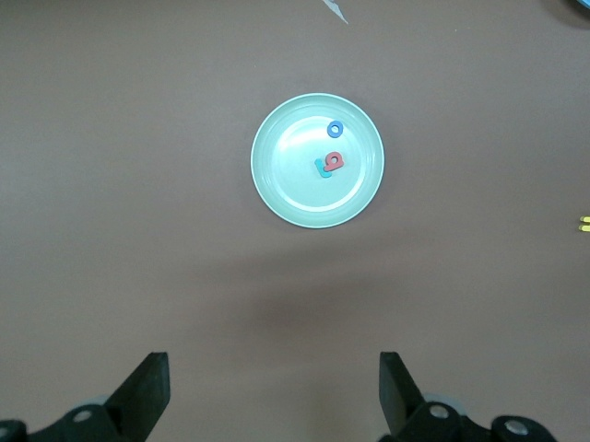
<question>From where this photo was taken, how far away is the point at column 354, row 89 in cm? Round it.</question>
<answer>Maybe 54 cm.</answer>
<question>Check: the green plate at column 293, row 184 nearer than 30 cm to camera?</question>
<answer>no</answer>
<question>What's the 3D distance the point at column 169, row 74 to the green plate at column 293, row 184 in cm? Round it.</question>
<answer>Somewhere around 25 cm.</answer>
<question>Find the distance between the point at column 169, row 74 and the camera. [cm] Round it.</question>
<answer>Estimated at 54 cm.</answer>
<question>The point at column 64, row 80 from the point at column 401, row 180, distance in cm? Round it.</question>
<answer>Best guess: 54 cm.</answer>
